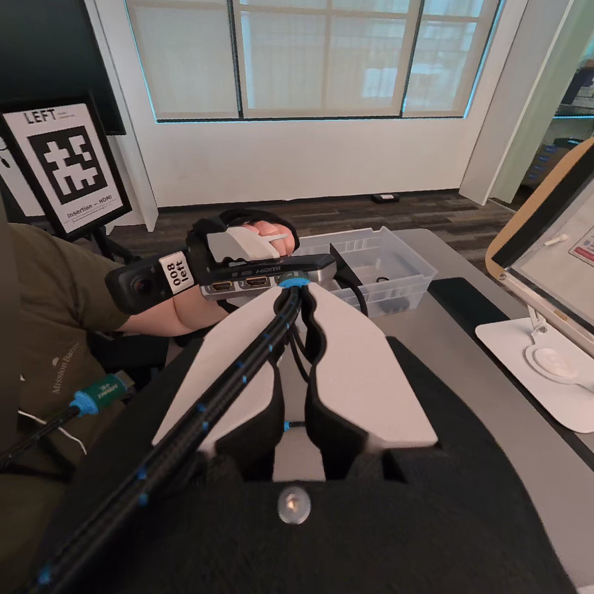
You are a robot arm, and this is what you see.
**If I drew a straight line from the desk at (518, 437) to the surface at (78, 185), how long would it be? Tell me briefly.**
Estimated: 107 centimetres.

**Along the viewing direction, how far away is the desk at (518, 437)? Tell me briefly.**
40 centimetres from the camera.

**Estimate the camera's range to the surface at (580, 399). Tell me briefly.**
45 centimetres from the camera.

**What is the Euclidean distance between the surface at (257, 328) and the surface at (164, 6)? Tell me briefly.**
approx 303 centimetres

